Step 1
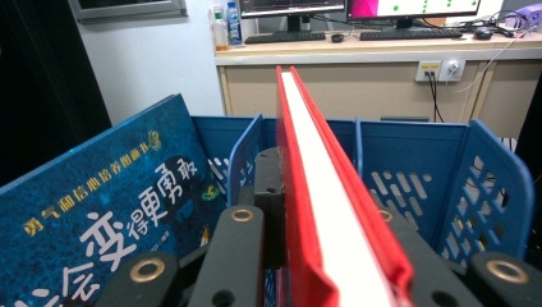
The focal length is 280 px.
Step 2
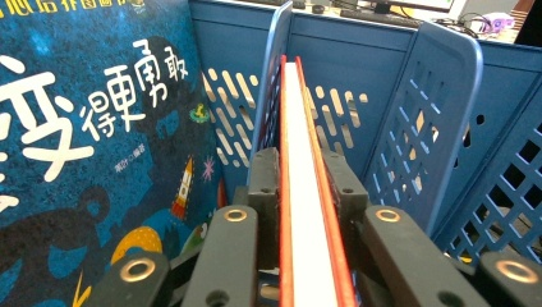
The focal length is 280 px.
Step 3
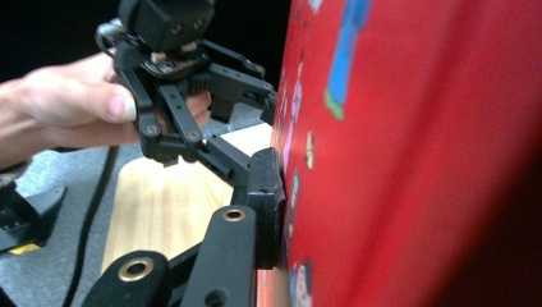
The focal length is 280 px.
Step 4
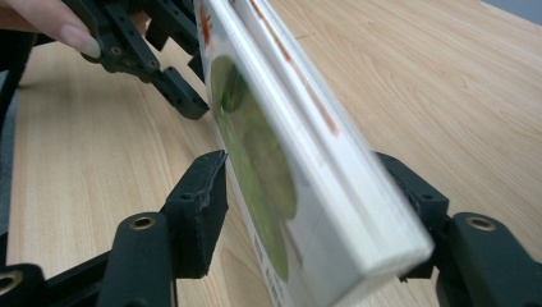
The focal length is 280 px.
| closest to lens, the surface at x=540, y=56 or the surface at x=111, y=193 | the surface at x=111, y=193 |
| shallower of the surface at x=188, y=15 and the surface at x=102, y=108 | the surface at x=188, y=15 |
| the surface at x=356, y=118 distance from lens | 0.26 meters |
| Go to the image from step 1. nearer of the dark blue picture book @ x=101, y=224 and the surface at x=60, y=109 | the dark blue picture book @ x=101, y=224 |
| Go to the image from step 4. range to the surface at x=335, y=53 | 0.32 meters |
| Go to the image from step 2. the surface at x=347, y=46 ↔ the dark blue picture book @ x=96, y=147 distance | 0.16 meters |
